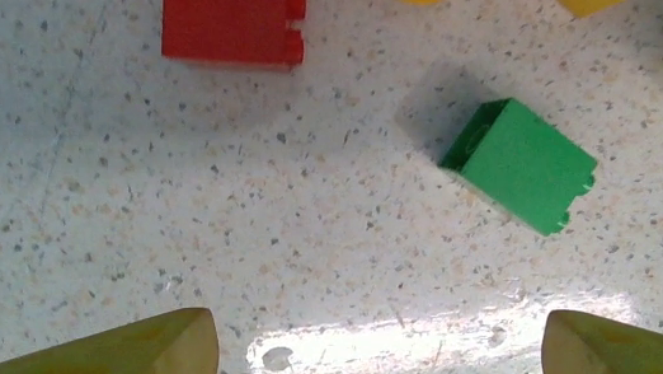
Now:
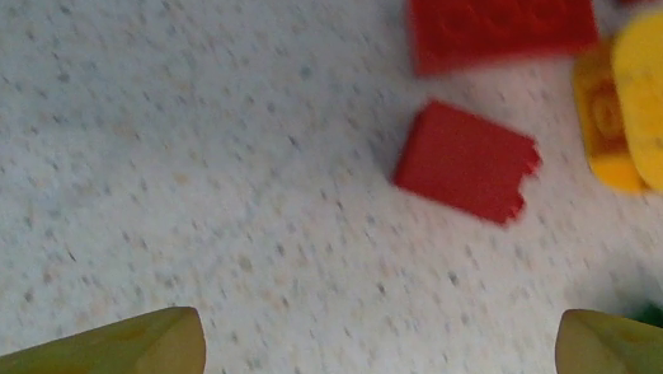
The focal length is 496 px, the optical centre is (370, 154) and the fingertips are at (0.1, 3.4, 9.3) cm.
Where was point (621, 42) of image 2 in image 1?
out of view
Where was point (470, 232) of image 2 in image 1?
[284, 88]
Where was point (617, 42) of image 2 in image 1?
out of view
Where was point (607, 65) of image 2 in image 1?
out of view
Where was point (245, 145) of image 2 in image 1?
[31, 71]
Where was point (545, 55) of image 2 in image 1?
out of view
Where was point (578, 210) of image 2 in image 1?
[385, 35]
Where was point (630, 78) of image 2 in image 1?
out of view
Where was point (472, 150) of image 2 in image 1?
out of view
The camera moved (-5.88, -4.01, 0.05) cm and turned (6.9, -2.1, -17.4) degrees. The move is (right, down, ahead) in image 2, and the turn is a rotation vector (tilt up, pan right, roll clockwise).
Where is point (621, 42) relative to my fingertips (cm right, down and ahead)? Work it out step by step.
Same point in image 1: out of view, so can't triangulate
Depth by eye ≈ 16.5 cm
Right of the camera = (x − centre x) × depth / focal length = (621 − 370) × 16.5 / 496 = 8.3 cm
Down from the camera = (y − centre y) × depth / focal length = (42 − 154) × 16.5 / 496 = -3.7 cm
Offset = (right, down, depth) − fingertips = (8.3, -3.7, 16.5) − (0.1, 3.4, 9.3) = (8.2, -7.1, 7.2) cm
Would the fingertips close on that exact spot? no
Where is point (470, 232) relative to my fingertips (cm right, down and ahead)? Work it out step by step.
Same point in image 1: (284, 88)
Lens distortion: small
With the camera's turn undone = (284, 88) rotated by (-6.9, 2.1, 17.4) degrees = (318, 128)
Disparity in x = 318 − 470 = -152 px
Pixels from centre = 318 − 370 = -52 px
Depth = (focal length × move right − pixels from centre × move ahead) / disparity = (496 × (-5.88) − (-52) × 0.05) / (-152) = (-2916.48 − (-2.6)) / (-152) = -2913.88 / (-152) = 19.2 cm
Right of the camera = (x − centre x) × depth / focal length = (470 − 370) × 19.2 / 496 = 3.9 cm
Down from the camera = (y − centre y) × depth / focal length = (232 − 154) × 19.2 / 496 = 3.0 cm
Offset = (right, down, depth) − fingertips = (3.9, 3.0, 19.2) − (0.1, 3.4, 9.3) = (3.8, -0.4, 9.9) cm
Would the fingertips close on that exact spot? no
